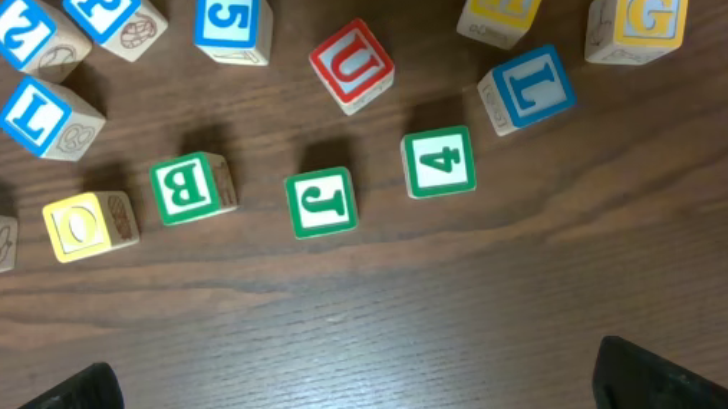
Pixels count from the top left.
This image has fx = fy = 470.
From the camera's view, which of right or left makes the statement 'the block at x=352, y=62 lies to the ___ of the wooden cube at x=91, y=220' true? Right
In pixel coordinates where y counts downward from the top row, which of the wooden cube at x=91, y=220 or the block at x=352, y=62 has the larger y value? The wooden cube
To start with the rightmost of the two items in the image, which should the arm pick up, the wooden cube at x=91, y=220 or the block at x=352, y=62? The block
